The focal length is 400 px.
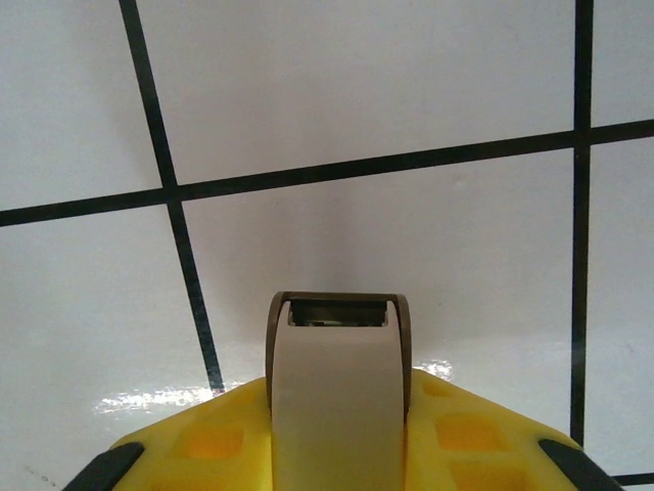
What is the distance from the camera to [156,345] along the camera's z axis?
0.112m

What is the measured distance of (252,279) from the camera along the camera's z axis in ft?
0.349

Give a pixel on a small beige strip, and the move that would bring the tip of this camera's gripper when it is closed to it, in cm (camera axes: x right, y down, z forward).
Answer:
(337, 400), offset (0.0, -0.8, -2.1)

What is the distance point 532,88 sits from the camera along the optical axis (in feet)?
0.303

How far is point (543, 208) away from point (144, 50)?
10.3 cm

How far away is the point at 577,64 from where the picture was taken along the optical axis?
0.091 meters

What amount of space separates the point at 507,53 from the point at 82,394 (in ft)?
0.473

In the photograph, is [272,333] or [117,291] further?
[117,291]

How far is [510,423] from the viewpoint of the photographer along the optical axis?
0.067 meters

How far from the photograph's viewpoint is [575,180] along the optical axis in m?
0.097

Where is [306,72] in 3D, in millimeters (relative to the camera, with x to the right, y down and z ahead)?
(-5, -41, 93)

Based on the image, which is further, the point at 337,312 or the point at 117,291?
the point at 117,291

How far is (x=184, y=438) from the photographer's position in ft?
0.222

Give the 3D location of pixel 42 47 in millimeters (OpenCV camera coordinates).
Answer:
(-66, -47, 93)

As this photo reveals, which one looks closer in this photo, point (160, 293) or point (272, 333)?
point (272, 333)

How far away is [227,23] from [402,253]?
0.068m

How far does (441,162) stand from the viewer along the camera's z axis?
3.83 inches
